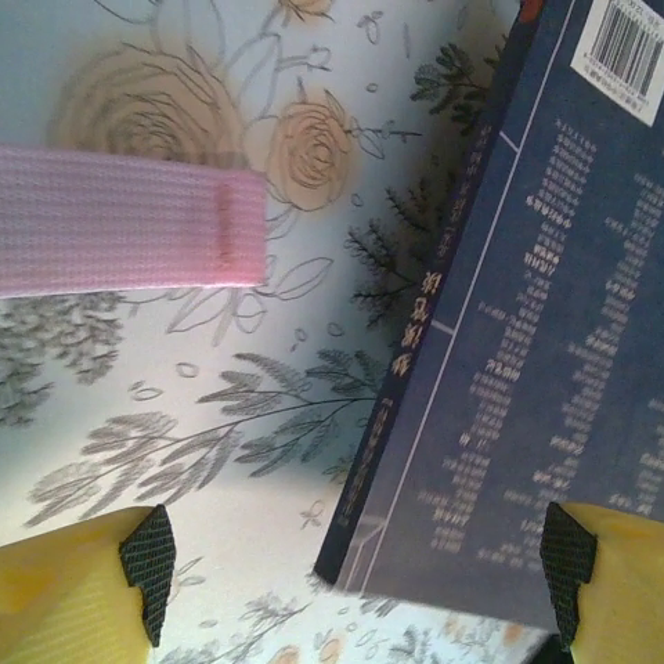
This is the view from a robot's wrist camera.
> What is the remaining forward travel for the fingers to reach the dark blue book at <592, 346>?
About 6.3 cm, forward only.
> Tell me the horizontal and vertical moves to align the end effector with the dark blue book at <592, 346>.
Just 6.6 cm right and 0.3 cm up.
